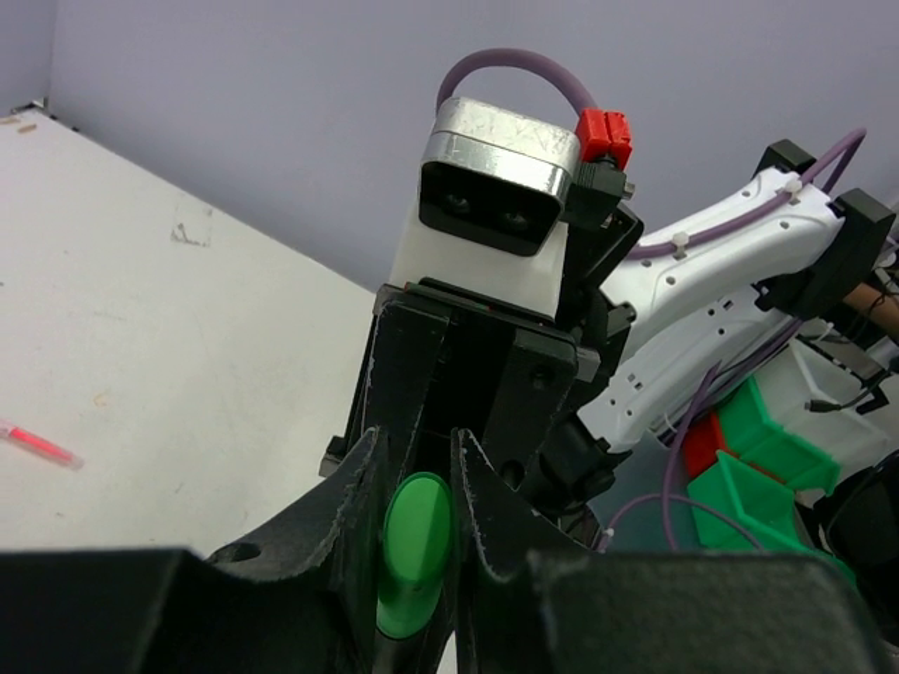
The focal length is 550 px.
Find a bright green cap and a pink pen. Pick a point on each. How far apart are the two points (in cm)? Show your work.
Bright green cap: at (419, 513), depth ≈ 11.5 cm
Pink pen: at (20, 435), depth ≈ 41.3 cm
Gap in the image plane ≈ 32.8 cm
Depth gap = 41.3 − 11.5 = 29.8 cm
Distance = √(gap in the image plane² + depth gap²) = √(32.8² + 29.8²) = 44.3 cm
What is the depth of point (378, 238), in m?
0.80
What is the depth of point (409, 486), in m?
0.12
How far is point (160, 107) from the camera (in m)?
0.74
